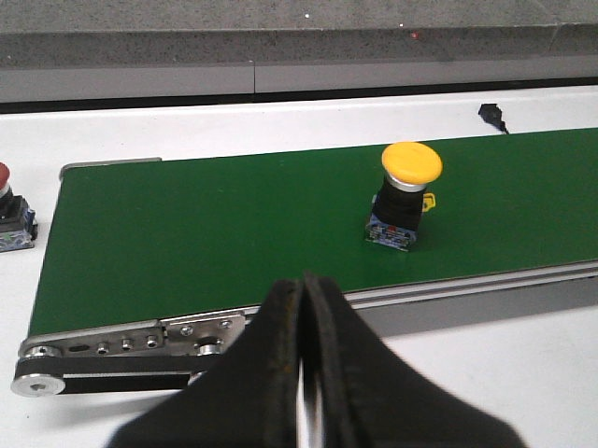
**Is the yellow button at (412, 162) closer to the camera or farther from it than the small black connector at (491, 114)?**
closer

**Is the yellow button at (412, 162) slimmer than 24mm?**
no

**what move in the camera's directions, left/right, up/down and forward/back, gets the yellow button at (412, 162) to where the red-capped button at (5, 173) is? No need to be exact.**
303mm to the left, 2mm down, 66mm forward

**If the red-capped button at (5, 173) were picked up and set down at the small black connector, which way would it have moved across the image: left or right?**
right

